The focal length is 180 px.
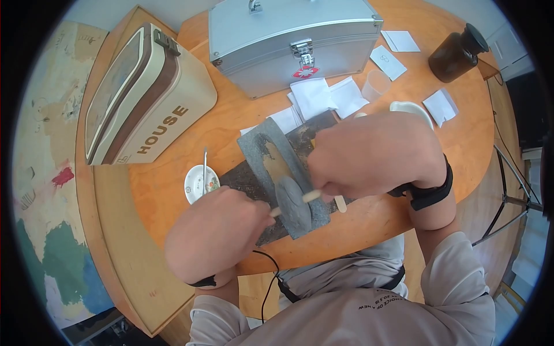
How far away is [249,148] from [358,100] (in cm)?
21.1

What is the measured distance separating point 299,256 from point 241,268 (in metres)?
0.14

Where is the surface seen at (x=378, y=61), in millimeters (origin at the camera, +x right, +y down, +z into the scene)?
(197, -239, 273)

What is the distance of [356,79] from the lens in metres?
0.29

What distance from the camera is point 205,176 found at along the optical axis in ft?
1.13

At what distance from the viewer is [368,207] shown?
0.30 metres

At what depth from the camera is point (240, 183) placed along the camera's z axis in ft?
0.99

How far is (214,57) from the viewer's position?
0.573ft

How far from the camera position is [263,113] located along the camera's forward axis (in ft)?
1.08

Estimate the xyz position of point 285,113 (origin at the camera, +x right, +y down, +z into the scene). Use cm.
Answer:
(0.3, -11.5, 31.3)

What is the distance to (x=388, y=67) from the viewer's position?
0.27 meters

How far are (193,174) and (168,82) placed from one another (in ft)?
0.66

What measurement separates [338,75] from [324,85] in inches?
1.62

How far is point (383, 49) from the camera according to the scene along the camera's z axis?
267 mm

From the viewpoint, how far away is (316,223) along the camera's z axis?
0.761ft

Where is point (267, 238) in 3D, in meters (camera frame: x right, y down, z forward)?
(-0.029, 0.111, 0.299)

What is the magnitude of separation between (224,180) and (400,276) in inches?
19.55
